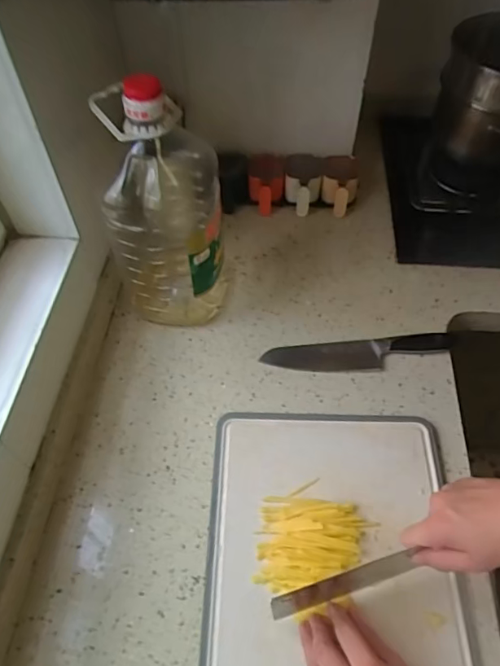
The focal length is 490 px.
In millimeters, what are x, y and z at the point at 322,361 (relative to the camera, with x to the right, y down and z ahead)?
(106, 43, 729)

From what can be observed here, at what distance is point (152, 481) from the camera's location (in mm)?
629

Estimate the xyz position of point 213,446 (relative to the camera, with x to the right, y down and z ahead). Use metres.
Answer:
(-0.048, 0.151, 0.654)

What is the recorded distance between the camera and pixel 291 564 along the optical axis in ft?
1.809

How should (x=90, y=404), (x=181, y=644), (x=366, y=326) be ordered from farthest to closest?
(x=366, y=326) > (x=90, y=404) > (x=181, y=644)

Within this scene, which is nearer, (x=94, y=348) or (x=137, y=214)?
(x=137, y=214)

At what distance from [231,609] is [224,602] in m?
0.011

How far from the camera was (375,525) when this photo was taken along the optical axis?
1.923 feet

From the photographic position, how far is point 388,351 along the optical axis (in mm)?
727

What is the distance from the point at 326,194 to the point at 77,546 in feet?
2.311

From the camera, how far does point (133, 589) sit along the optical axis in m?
0.559

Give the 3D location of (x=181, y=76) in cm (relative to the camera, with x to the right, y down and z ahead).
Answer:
(-12.6, -46.8, 90.4)

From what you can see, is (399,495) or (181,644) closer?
(181,644)

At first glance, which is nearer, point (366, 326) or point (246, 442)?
point (246, 442)

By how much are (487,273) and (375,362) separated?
10.63 inches

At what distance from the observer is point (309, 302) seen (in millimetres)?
796

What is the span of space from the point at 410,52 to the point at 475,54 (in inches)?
18.32

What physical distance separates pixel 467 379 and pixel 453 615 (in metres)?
0.625

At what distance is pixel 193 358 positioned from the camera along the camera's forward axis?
736 millimetres

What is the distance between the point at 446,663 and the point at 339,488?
0.204 metres

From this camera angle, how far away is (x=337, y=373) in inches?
28.31

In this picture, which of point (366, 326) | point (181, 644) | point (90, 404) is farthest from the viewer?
point (366, 326)

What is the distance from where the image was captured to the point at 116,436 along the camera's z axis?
2.174 feet
